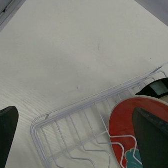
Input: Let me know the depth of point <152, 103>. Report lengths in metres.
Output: 0.28
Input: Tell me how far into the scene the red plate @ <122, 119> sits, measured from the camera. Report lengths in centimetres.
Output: 35
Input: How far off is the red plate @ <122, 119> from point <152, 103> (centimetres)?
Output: 9
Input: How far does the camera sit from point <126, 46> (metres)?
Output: 0.49
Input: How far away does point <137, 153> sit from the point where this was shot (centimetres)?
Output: 35
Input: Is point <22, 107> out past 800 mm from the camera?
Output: No.
